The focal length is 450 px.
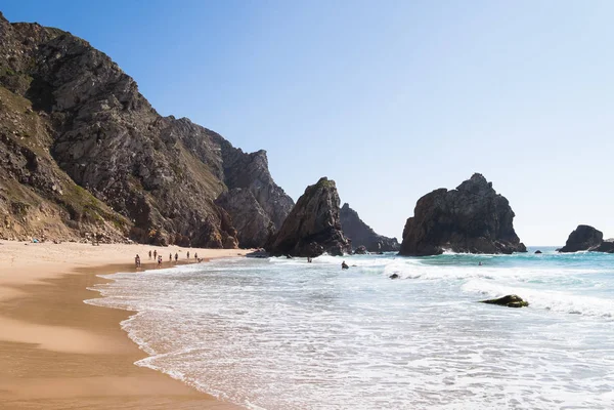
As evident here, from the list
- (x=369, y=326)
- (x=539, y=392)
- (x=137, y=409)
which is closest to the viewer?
(x=137, y=409)

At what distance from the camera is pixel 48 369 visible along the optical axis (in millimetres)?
8148

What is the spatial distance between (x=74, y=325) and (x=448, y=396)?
10692 millimetres

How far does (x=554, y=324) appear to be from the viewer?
16234 millimetres

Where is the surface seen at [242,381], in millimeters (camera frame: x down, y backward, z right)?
(3287, -8375, -1210)

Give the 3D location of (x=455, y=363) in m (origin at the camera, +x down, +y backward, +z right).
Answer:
(3.62, -10.31, 3.41)

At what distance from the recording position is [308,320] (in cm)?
1652

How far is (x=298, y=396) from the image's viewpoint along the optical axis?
7.61 meters

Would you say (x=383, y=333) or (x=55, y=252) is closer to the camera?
(x=383, y=333)

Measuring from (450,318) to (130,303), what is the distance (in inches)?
520

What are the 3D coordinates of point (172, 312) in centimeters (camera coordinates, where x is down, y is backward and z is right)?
(412, -1731, -518)

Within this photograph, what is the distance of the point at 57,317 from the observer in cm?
1446

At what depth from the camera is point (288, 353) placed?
1109cm

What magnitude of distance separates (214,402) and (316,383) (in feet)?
7.07

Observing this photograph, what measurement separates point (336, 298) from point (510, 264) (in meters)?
51.5

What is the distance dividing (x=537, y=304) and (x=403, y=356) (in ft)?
43.8

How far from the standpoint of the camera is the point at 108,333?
1241 centimetres

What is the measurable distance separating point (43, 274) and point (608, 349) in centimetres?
3173

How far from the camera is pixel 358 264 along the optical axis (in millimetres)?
67375

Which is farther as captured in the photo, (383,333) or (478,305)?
(478,305)

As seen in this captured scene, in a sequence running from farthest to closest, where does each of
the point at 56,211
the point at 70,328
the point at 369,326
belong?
1. the point at 56,211
2. the point at 369,326
3. the point at 70,328

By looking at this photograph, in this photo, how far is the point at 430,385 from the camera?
8500mm

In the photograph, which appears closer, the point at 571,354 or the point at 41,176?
the point at 571,354
